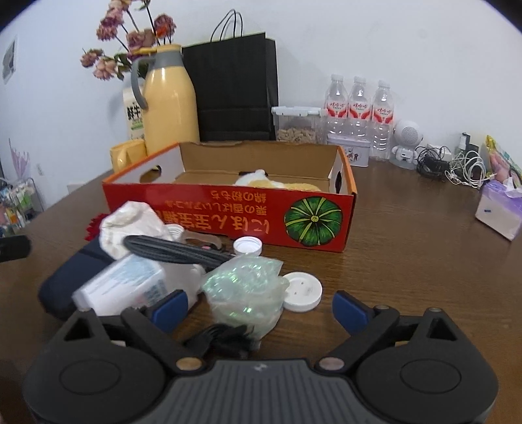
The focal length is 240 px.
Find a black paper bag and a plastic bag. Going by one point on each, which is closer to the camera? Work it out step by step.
Black paper bag: at (232, 74), depth: about 51.3 cm
Plastic bag: at (243, 290), depth: about 15.9 cm
Comparison: 15.9 < 51.3
Closer: plastic bag
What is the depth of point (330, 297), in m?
0.209
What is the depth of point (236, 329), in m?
0.163
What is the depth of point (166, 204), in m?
0.276
